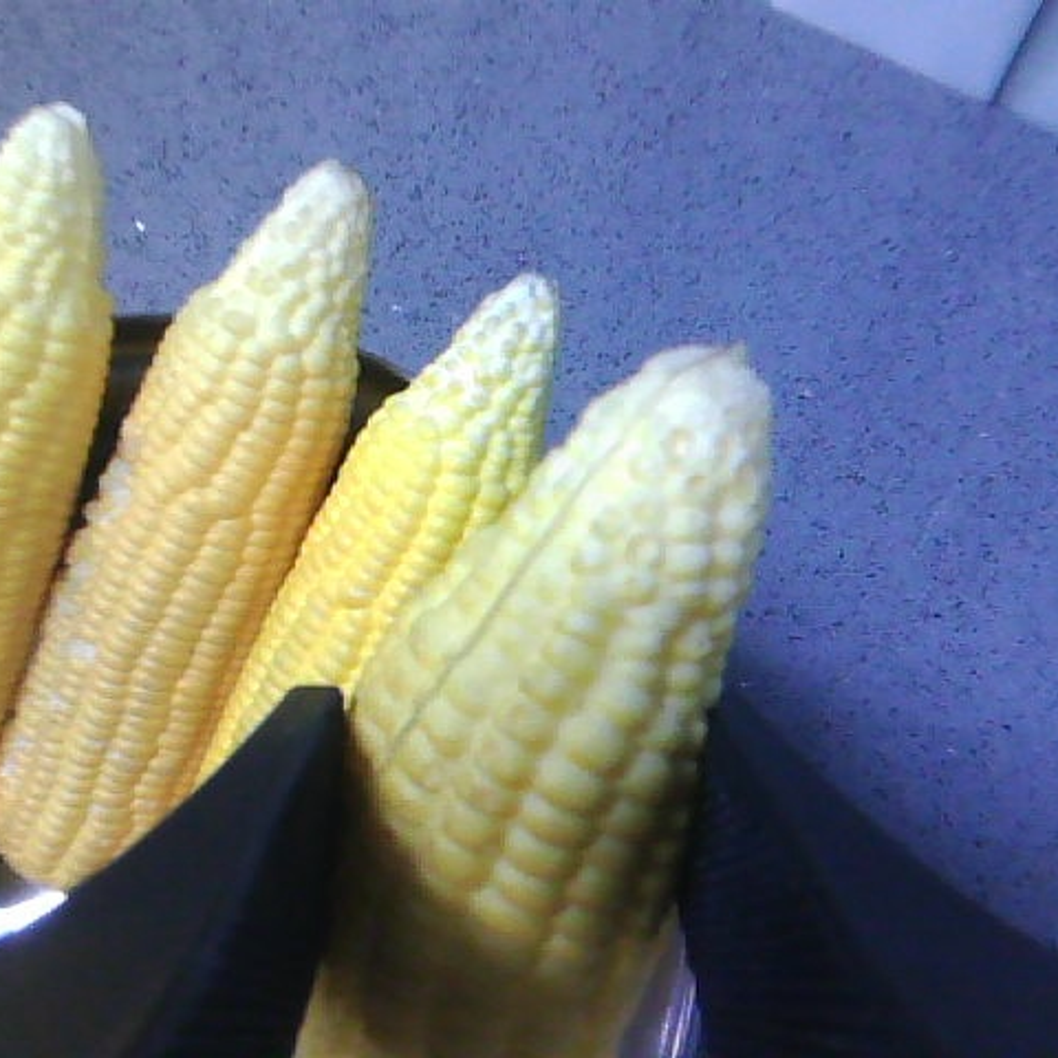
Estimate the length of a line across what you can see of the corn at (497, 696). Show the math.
Real size ≈ 3.3 cm
Edges: (367, 665), (699, 746)
Size in the image = √((699 - 367)² + (746 - 665)²) = 342 px
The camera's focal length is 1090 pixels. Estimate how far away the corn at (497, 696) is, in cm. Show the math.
Distance from the camera = focal length × real size / size in the image = 1090 × 3.3 / 342 = 10.5 cm
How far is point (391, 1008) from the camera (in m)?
0.104
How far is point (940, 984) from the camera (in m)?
0.067
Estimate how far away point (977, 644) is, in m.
0.361
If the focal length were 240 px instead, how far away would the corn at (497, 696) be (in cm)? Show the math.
Distance from the camera = focal length × real size / size in the image = 240 × 3.3 / 342 = 2.3 cm
